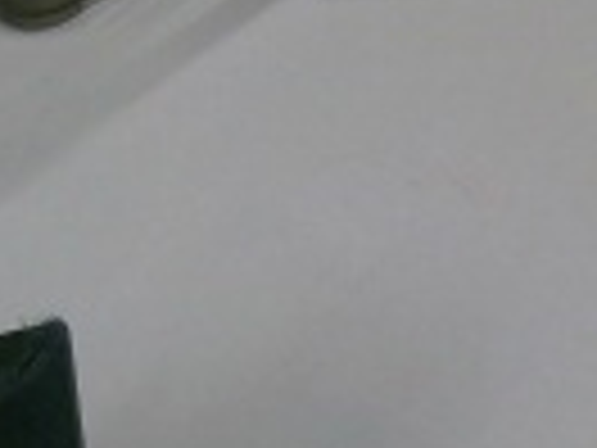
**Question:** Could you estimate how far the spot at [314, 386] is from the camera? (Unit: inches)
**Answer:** 6.7

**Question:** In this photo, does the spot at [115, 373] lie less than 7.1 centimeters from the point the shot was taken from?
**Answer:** No.

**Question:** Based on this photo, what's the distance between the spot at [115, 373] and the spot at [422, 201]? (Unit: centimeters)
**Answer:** 7.0

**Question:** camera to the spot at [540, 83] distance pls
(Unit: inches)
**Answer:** 9.0

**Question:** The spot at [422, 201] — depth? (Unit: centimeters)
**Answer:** 20.2

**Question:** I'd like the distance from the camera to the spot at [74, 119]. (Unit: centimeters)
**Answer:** 21.9

